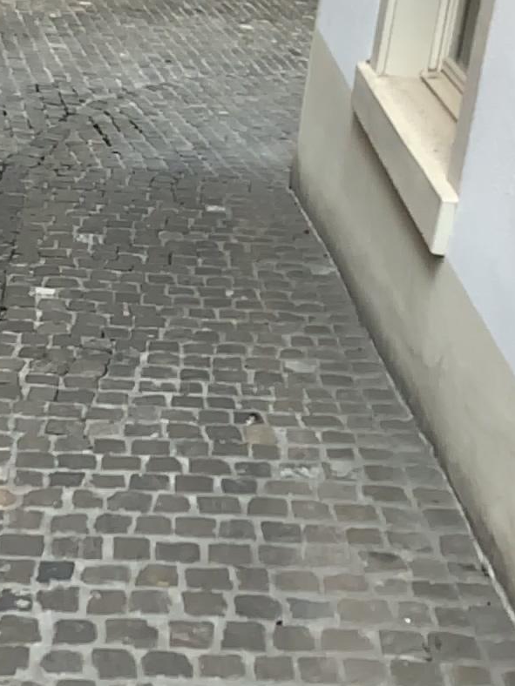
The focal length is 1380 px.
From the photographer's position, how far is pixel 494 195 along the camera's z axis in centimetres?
329

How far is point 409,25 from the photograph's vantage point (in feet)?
15.8

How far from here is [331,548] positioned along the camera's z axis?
10.4 feet

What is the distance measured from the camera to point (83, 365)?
4.02 metres

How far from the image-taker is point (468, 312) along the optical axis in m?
3.44

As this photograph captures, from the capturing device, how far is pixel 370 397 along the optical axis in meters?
4.01

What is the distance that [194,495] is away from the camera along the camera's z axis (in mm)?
3331
